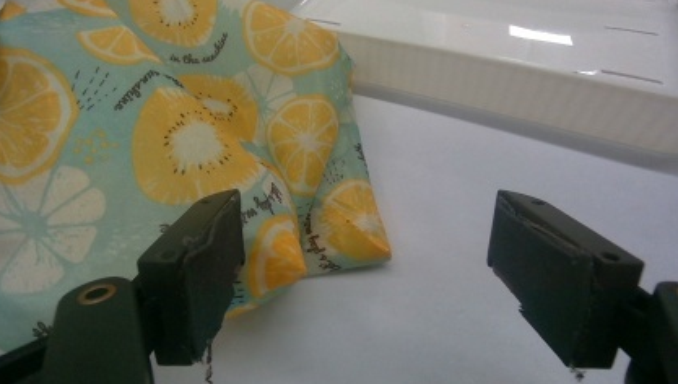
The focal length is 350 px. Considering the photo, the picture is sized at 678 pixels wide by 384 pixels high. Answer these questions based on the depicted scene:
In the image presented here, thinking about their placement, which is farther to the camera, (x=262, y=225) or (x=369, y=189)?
(x=369, y=189)

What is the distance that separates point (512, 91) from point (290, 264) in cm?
16.9

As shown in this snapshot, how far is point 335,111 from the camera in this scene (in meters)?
0.180

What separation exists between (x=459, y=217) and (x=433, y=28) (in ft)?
0.608

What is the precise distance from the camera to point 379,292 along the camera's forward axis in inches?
6.33

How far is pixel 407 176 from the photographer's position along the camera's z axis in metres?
0.202

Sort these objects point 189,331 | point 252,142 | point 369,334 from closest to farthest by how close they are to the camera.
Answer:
point 189,331
point 369,334
point 252,142

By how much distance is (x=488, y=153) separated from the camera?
0.208m

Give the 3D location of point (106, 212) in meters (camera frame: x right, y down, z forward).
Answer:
(-0.077, 0.007, 0.116)

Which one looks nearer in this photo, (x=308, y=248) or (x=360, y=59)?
(x=308, y=248)

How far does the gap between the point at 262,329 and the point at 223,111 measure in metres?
0.104

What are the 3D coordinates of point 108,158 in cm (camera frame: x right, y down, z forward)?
(-7.9, -1.1, 11.9)

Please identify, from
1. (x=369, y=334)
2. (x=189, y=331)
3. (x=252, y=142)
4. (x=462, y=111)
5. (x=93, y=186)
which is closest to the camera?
(x=189, y=331)

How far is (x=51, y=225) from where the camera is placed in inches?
4.53

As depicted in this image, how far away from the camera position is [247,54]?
177mm

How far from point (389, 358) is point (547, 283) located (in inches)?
3.39

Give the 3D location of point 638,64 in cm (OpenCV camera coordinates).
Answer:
(20.9, -8.9, 24.7)

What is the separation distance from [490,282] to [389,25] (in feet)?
0.757

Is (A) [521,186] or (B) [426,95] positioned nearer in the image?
(A) [521,186]

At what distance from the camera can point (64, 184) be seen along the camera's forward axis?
117mm

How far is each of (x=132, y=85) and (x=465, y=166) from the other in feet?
0.550

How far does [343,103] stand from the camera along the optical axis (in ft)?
0.657

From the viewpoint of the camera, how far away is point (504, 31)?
0.284m
